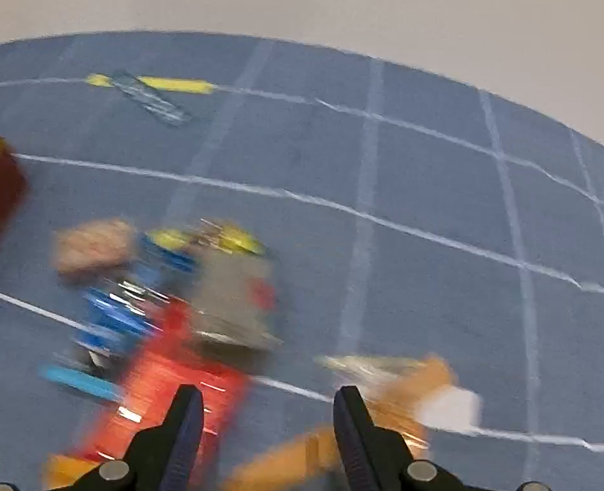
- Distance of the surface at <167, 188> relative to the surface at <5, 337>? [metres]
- ~0.149 m
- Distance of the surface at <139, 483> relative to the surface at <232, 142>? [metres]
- ~0.268 m
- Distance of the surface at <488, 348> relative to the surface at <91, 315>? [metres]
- ~0.227 m
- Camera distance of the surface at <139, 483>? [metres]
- ~0.064 m
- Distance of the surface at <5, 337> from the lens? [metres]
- ~0.185 m
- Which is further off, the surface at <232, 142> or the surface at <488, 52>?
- the surface at <488, 52>
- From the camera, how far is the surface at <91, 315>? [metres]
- ~0.184 m
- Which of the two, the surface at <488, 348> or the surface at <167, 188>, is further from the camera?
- the surface at <167, 188>
